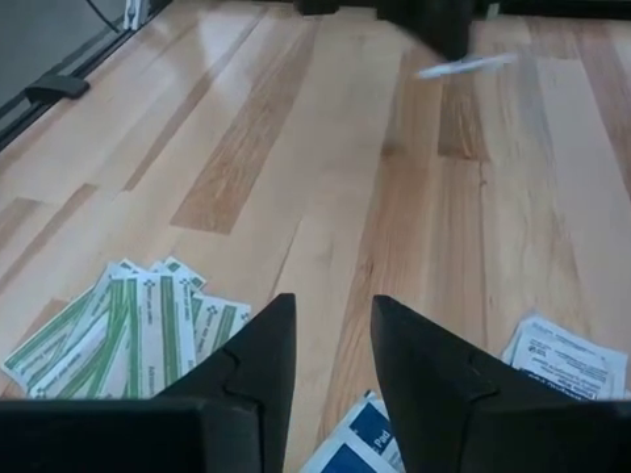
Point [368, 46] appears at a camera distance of 46.7 centimetres.
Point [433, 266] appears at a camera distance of 26.7 centimetres.
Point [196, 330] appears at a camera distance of 23.0 centimetres.
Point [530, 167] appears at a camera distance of 32.7 centimetres.
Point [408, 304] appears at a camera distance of 24.9 centimetres.
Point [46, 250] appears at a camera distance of 27.8 centimetres.
